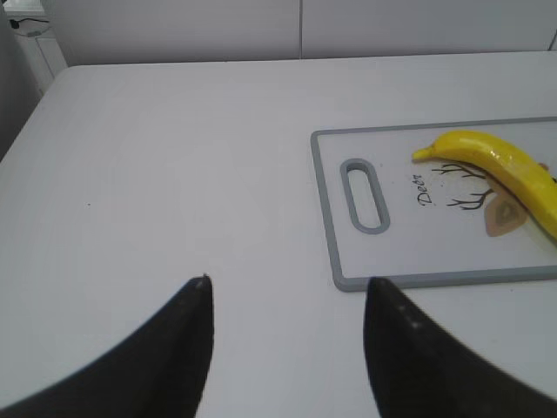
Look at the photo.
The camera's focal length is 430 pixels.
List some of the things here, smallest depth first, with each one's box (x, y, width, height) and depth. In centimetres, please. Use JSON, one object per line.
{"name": "white cutting board", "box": [312, 118, 245, 173], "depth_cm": 42.4}
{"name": "yellow banana", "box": [413, 130, 144, 109], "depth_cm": 43.2}

